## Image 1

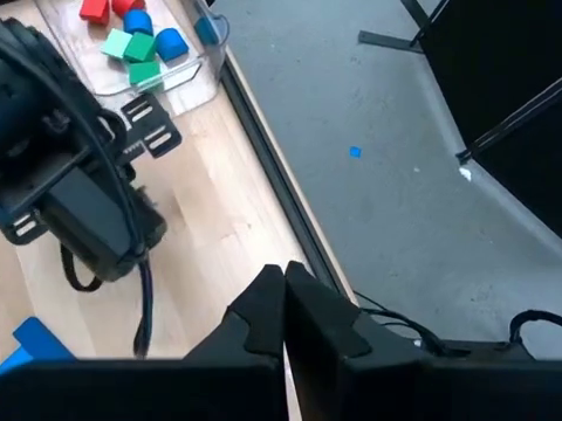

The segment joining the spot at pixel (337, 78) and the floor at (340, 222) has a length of 2.0 ft.
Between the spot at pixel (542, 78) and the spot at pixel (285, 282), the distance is 4.5 ft.
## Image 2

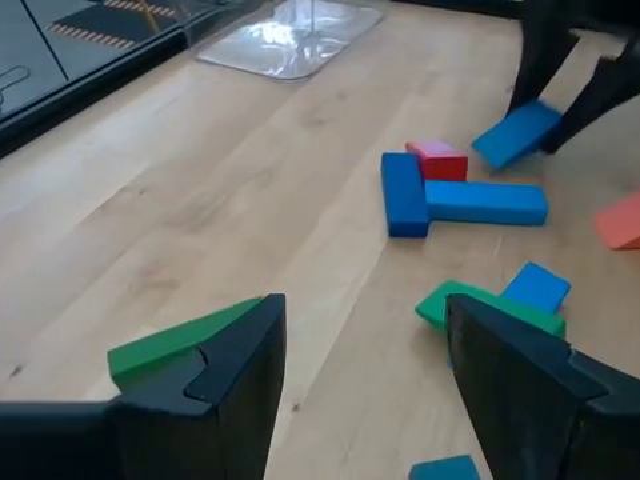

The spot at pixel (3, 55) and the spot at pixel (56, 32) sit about 1.3 ft from each other.
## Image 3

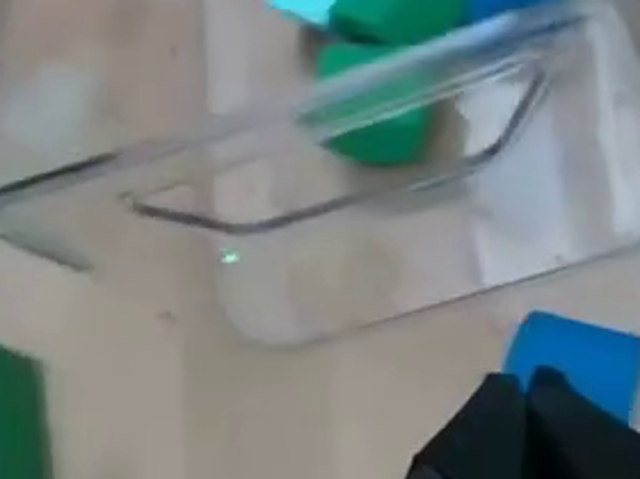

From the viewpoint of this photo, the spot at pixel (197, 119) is 0.9 ft away.
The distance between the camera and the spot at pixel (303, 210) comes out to 0.8 ft.
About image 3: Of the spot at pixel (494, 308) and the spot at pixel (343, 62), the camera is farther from the spot at pixel (343, 62).
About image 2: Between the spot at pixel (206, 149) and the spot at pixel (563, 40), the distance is 0.9 ft.
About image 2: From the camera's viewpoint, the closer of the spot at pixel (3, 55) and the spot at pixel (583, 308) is the spot at pixel (583, 308).
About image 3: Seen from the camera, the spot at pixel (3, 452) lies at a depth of 0.7 ft.
